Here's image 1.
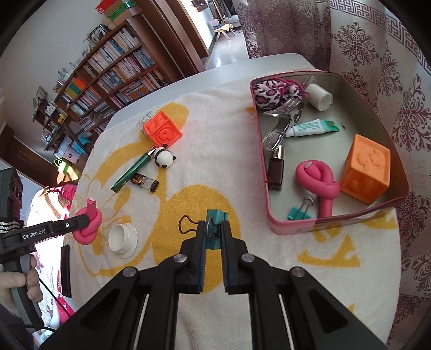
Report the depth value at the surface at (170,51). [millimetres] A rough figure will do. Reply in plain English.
Close to 1063 mm.

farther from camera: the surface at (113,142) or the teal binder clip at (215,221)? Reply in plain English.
Looks like the surface at (113,142).

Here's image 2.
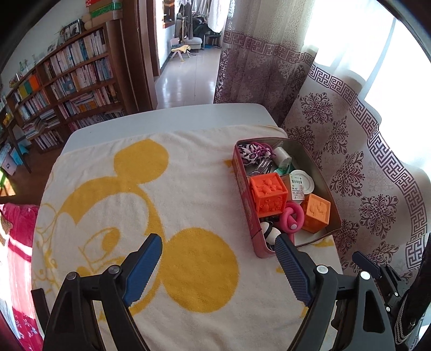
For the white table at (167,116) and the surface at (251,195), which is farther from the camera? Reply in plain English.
I'd go with the white table at (167,116).

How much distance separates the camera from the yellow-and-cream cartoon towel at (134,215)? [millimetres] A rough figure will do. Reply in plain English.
About 306 mm.

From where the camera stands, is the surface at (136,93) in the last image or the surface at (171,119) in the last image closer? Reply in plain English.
It looks like the surface at (171,119) in the last image is nearer.

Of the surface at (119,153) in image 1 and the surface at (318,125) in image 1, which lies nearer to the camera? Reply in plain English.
The surface at (318,125) in image 1 is closer to the camera.

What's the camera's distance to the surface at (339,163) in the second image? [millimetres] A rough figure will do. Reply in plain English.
It's roughly 385 mm from the lens.

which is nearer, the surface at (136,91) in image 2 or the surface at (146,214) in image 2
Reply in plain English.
Going with the surface at (146,214) in image 2.

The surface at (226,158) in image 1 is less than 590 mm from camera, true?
Yes.

